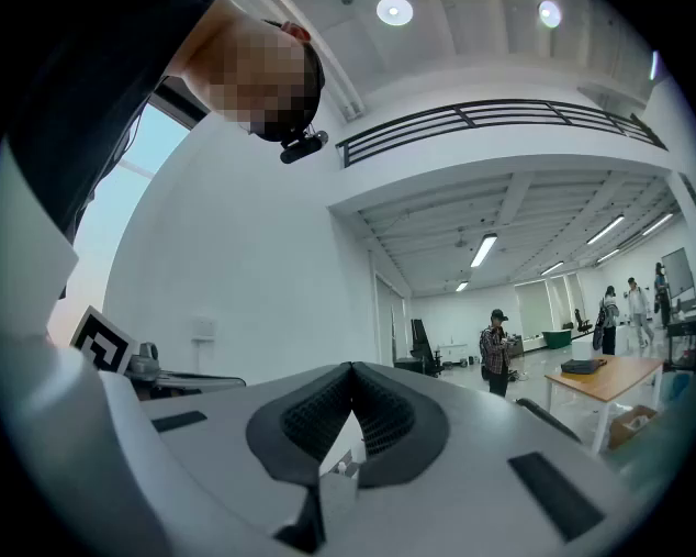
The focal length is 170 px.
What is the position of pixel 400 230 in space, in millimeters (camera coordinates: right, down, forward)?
(736, -686, 2237)

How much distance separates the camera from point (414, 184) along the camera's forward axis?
3.955 ft

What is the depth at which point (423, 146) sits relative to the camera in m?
1.139

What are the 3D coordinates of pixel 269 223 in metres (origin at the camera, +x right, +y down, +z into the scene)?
(-0.438, -0.306, 0.856)

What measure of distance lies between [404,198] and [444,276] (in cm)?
308.7

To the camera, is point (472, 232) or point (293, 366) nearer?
point (293, 366)

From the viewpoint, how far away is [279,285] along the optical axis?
868mm

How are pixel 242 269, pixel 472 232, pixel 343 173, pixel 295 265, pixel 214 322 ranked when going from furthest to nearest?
pixel 472 232 → pixel 343 173 → pixel 295 265 → pixel 242 269 → pixel 214 322

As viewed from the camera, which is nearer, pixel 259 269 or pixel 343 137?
pixel 259 269

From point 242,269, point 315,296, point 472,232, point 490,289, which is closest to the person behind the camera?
point 242,269

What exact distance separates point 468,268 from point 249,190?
4398 mm

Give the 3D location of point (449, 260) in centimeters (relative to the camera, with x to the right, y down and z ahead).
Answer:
(211.8, -37.2, 312.9)

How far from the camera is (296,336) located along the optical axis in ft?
3.016

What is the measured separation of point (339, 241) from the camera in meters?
1.596

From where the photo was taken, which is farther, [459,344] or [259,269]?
[459,344]

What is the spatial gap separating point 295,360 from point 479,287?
19.185 feet

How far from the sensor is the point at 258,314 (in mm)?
725

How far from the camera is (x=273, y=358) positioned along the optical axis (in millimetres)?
748

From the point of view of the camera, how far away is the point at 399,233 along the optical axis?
2.313 m

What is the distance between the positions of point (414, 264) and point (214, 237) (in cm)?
341.0

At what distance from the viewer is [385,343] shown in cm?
310.4

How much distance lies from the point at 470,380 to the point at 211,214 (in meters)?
5.182

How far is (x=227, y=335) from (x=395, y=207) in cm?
195.1
